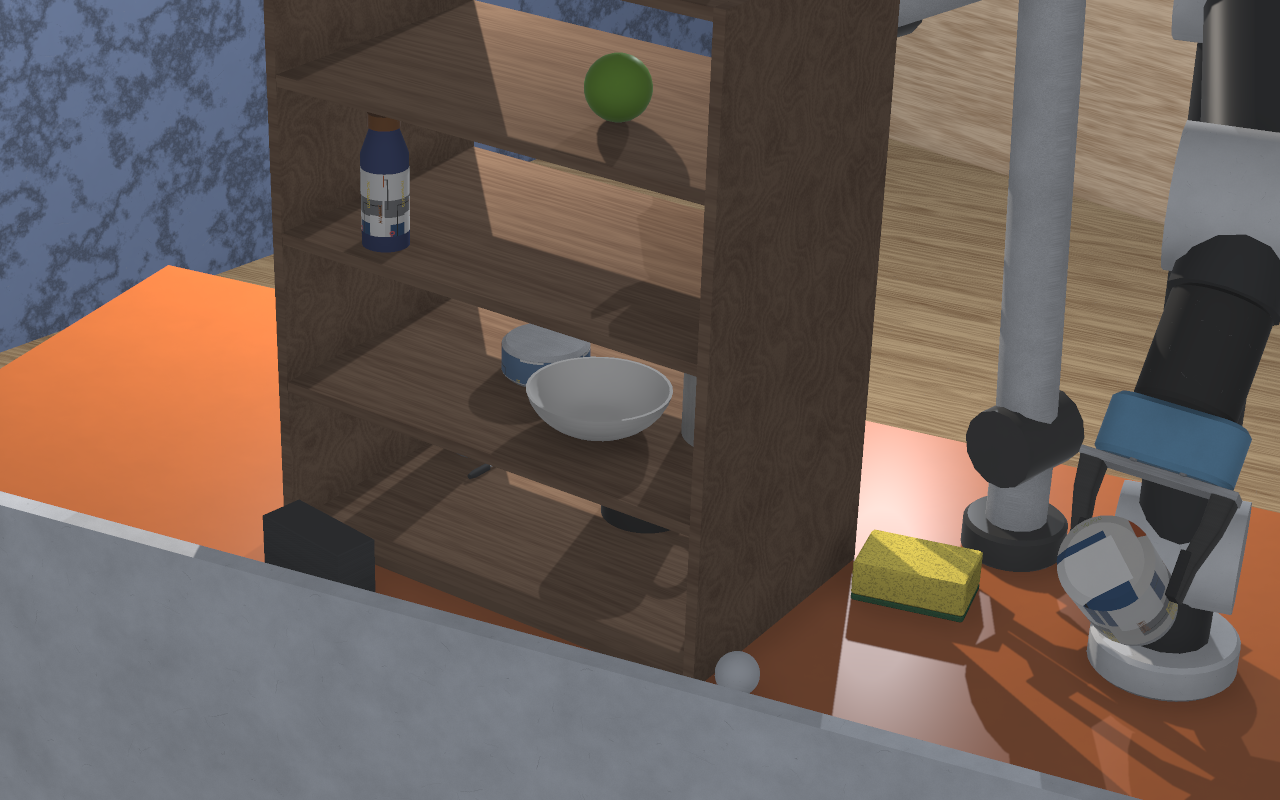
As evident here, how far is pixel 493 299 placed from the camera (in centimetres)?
209.8

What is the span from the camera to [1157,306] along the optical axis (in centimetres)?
504.5

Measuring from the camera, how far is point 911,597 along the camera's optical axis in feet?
7.386

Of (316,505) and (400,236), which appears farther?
(316,505)

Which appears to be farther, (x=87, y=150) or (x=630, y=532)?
(x=87, y=150)

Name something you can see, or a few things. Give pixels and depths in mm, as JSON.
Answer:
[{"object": "ball", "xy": [618, 87], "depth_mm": 2026}, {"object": "bottle", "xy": [384, 186], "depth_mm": 2154}]

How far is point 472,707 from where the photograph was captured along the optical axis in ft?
6.412

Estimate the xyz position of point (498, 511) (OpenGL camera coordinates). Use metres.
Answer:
(-0.140, -0.110, -2.384)

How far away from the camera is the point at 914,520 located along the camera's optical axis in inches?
95.15

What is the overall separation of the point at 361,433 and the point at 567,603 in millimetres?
314

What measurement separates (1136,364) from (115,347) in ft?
8.540

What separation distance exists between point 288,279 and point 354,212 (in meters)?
0.090

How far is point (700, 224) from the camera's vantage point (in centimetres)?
226.5

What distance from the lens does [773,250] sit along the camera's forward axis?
202.6cm

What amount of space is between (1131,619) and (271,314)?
1490 millimetres

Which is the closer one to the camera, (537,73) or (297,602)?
(297,602)

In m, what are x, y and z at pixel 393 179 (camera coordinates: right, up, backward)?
(-0.220, 0.197, -2.153)

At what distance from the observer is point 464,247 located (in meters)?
2.199
